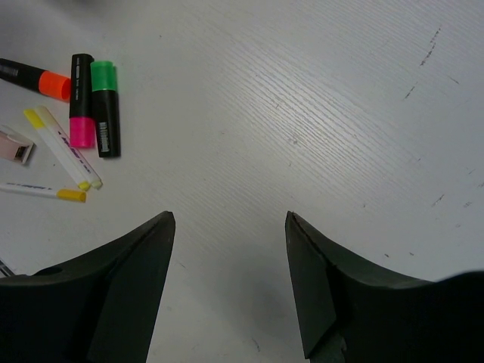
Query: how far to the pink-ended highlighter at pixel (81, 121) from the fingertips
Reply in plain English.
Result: approx 26.4 centimetres
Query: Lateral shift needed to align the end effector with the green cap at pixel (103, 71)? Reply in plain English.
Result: 14.7 centimetres to the left to line up with the green cap at pixel (103, 71).
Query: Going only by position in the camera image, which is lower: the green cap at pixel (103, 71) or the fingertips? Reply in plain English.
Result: The fingertips are lower in the camera image.
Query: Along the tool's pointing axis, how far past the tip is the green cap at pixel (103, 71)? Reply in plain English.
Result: Something like 21.7 centimetres.
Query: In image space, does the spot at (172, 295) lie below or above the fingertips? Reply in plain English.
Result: In the 2D image, the spot at (172, 295) is below the fingertips.
